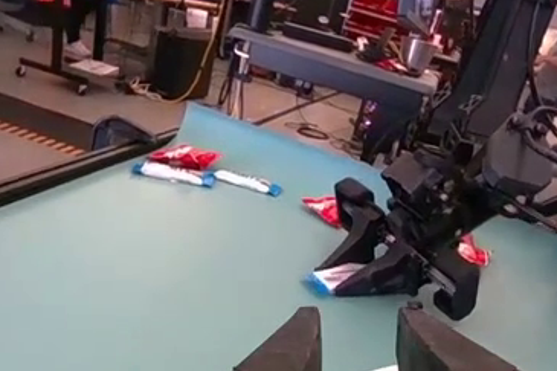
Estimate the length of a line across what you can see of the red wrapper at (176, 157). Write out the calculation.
Real size ≈ 9.0 cm
Opposite edges: (148, 157), (218, 157)
Size in the image = 218 − 148 = 70 px
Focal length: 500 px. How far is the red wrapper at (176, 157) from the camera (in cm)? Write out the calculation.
Depth = focal length × real size / size in the image = 500 × 9.0 / 70 = 64.3 cm
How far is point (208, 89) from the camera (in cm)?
418.2
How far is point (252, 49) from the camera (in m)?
1.184
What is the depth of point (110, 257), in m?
0.416
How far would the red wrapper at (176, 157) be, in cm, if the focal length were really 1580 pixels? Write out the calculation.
Depth = focal length × real size / size in the image = 1580 × 9.0 / 70 = 203.1 cm
